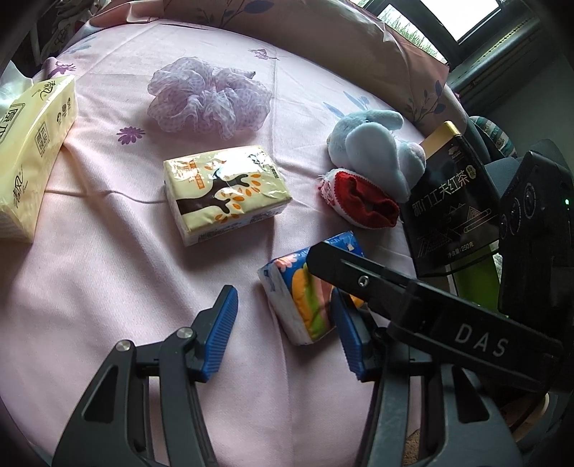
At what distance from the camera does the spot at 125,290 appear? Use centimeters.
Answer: Estimated at 9.1 centimeters.
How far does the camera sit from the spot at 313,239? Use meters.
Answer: Looks like 0.166 meters.
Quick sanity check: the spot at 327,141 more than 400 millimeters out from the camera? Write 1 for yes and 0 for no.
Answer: 0
